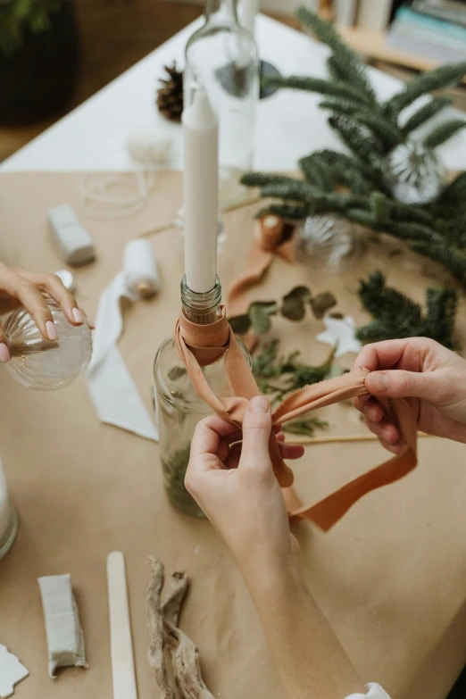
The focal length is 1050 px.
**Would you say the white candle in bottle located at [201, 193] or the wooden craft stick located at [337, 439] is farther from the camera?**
That's the wooden craft stick.

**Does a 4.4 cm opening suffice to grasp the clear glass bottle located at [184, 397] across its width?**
No.

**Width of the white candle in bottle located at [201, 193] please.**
Close to 2.5 cm.

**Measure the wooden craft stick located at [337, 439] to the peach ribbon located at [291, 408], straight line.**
Close to 22.4 cm.

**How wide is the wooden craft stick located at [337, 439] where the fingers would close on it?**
Probably around 0.6 cm.

